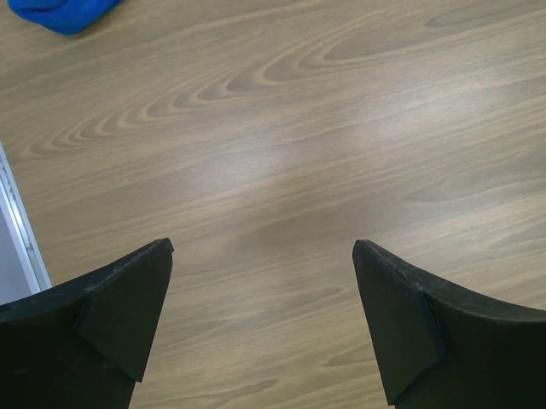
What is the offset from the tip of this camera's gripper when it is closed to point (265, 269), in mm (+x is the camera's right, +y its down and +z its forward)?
(-4, 42, 172)

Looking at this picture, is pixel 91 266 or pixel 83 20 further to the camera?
pixel 91 266

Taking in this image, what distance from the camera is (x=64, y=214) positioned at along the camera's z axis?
31.8 cm

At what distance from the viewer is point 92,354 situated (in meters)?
0.087

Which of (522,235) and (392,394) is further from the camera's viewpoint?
(522,235)

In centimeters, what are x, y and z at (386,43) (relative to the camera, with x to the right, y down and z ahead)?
(9.9, -14.9, 29.7)

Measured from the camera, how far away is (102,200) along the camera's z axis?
1.037 ft

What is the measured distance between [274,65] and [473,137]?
0.195 meters

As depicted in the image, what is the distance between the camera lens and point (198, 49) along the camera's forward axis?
300mm

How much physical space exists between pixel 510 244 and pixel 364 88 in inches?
8.05

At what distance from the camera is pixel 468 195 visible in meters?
0.312

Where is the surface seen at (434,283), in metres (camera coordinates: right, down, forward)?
(0.044, 0.021, 0.092)

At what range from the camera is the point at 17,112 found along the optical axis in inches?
12.12

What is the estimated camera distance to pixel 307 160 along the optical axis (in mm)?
310

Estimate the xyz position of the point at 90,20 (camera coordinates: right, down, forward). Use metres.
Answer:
(-0.161, -0.164, 0.287)

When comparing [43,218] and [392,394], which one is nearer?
[392,394]

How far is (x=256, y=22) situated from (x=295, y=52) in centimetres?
4.4

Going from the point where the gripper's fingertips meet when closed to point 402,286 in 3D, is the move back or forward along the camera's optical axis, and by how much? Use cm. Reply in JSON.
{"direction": "back", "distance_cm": 5.4}

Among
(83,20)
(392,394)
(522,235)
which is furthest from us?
(522,235)

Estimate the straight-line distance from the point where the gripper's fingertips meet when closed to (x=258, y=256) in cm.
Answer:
17.4

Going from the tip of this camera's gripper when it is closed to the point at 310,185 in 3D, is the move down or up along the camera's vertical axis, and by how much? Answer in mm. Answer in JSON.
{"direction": "up", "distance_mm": 39}

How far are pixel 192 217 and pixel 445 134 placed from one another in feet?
0.815

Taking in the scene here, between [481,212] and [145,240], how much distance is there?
0.321 meters

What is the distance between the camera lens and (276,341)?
12.98 inches

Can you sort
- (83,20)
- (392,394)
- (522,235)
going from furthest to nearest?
1. (522,235)
2. (83,20)
3. (392,394)

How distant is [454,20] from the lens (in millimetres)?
294

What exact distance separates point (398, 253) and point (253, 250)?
139mm
